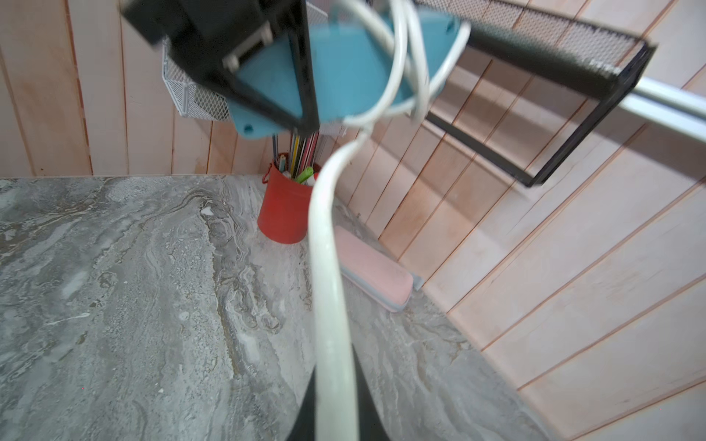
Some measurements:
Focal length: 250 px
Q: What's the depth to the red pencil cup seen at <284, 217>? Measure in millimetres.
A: 396 mm.
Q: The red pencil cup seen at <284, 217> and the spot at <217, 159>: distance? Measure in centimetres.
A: 26.0 cm.
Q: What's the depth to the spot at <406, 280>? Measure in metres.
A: 0.407 m.
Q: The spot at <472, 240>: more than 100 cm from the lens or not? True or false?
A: False.
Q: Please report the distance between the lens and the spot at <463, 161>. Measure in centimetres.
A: 44.5 cm.
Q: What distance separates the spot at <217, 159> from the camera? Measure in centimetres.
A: 54.1 cm.
